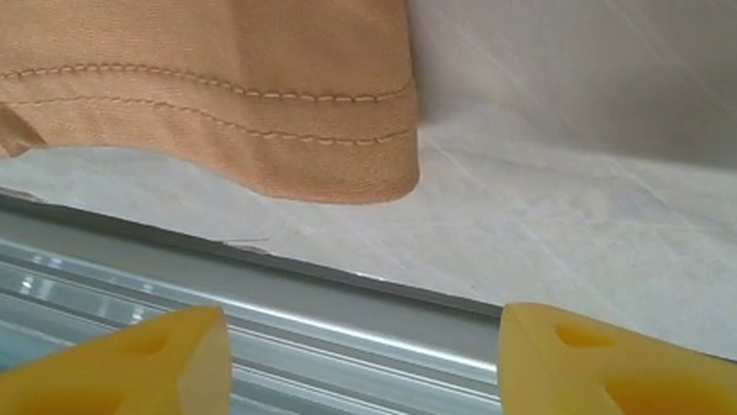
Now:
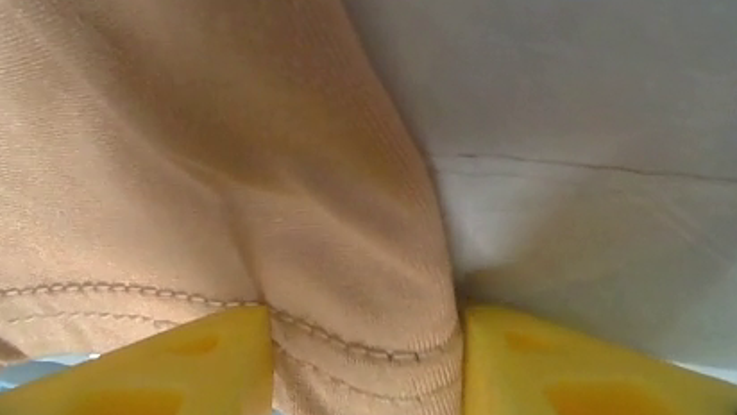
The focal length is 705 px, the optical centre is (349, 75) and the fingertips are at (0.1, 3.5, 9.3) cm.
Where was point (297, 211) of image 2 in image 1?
out of view
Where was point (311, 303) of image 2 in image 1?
[286, 66]
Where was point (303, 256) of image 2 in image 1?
[284, 16]
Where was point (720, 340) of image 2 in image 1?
[625, 111]
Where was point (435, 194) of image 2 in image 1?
out of view
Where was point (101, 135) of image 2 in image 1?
out of view
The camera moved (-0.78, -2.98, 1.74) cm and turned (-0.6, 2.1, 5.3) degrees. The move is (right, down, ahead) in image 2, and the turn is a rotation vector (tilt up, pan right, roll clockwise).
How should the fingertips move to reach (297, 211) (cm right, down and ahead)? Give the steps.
Match in image 1: out of view, so can't triangulate
Depth by eye: about 7.5 cm
Right of the camera = (x - centre x) * depth / focal length = (297 - 349) * 7.5 / 705 = -0.6 cm
Down from the camera = (y - centre y) * depth / focal length = (211 - 75) * 7.5 / 705 = 1.4 cm
Offset = (right, down, depth) - fingertips = (-0.6, 1.4, 7.5) - (0.1, 3.5, 9.3) = (-0.7, -2.1, -1.8) cm
If I closed now, would that point be between the fingertips? no
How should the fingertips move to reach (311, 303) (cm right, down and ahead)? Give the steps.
Match in image 1: (286, 66)
Lens distortion: small
Corrected for the turn = (286, 66) rotated by (0.6, -2.1, -5.3) degrees = (259, 66)
Shift in y = 66 - 303 = -237 px
Pixels from centre = 66 - 75 = -9 px
Depth = (focal length * move down - pixels from centre * move ahead) / shift = (705 * (-2.98) - (-9) * 1.74) / (-237) = (-2100.9 - (-15.66)) / (-237) = -2085.24 / (-237) = 8.8 cm
Right of the camera = (x - centre x) * depth / focal length = (311 - 349) * 8.8 / 705 = -0.5 cm
Down from the camera = (y - centre y) * depth / focal length = (303 - 75) * 8.8 / 705 = 2.8 cm
Offset = (right, down, depth) - fingertips = (-0.5, 2.8, 8.8) - (0.1, 3.5, 9.3) = (-0.6, -0.7, -0.5) cm
If I closed now, would that point be between the fingertips? yes
